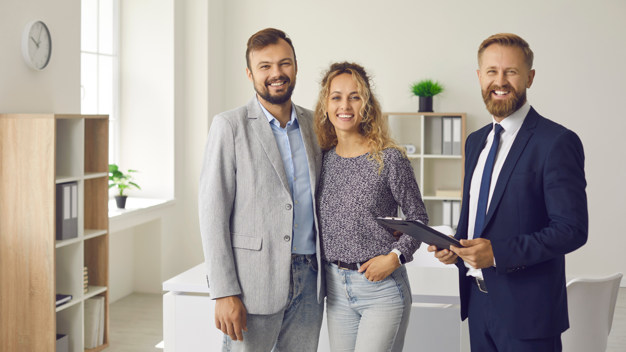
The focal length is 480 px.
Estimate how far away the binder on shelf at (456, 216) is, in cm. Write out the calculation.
Edge pixels: (456, 200), (455, 229)
Physical size ≈ 28.5 cm
Size in pixels = √((456 - 455)² + (229 - 200)²) = 29 px
Depth = focal length × physical size / size in pixels = 480 × 28.5 / 29 = 471.7 cm
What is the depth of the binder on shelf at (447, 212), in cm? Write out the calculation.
Edge pixels: (446, 200), (446, 225)
Physical size ≈ 24.7 cm
Size in pixels = 225 - 200 = 25 px
Depth = focal length × physical size / size in pixels = 480 × 24.7 / 25 = 474.2 cm
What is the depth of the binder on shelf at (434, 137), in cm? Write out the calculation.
Edge pixels: (433, 116), (433, 154)
Physical size ≈ 38.4 cm
Size in pixels = 154 - 116 = 38 px
Depth = focal length × physical size / size in pixels = 480 × 38.4 / 38 = 485.1 cm
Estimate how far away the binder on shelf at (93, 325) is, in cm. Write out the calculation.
Edge pixels: (94, 296), (94, 348)
Physical size ≈ 35.0 cm
Size in pixels = 348 - 296 = 52 px
Depth = focal length × physical size / size in pixels = 480 × 35.0 / 52 = 323.1 cm
